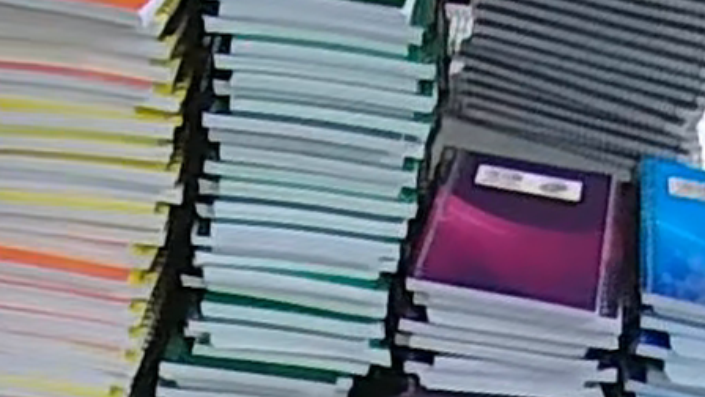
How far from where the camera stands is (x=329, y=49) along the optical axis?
18.94 inches

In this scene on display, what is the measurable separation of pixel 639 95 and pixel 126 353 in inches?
22.43

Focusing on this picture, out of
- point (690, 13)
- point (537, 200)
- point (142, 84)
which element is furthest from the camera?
point (690, 13)

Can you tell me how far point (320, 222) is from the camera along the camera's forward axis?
51.2 centimetres

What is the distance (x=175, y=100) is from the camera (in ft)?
1.593

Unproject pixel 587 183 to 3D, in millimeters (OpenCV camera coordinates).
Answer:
(115, -7, 601)

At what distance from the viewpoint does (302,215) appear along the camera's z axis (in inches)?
20.11

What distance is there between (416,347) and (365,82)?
123mm

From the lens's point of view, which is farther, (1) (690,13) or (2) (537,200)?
(1) (690,13)

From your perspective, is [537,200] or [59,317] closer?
[59,317]

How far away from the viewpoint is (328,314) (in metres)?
0.536

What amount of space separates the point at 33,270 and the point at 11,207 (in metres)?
0.031

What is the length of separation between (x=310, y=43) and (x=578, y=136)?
58.1cm

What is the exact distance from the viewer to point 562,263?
20.91 inches

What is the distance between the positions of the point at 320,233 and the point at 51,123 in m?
0.120

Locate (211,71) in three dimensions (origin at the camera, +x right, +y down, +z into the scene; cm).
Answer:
(-5.6, -5.0, 48.1)

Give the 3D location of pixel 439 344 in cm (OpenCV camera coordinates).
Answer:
(3.8, 6.4, 53.2)

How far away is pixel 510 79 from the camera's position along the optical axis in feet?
3.374

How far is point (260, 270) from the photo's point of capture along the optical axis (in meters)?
0.527

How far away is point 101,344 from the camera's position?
0.533m

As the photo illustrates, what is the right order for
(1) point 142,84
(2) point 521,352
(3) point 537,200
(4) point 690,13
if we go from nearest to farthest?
(1) point 142,84 < (2) point 521,352 < (3) point 537,200 < (4) point 690,13

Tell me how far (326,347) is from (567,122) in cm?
53.1
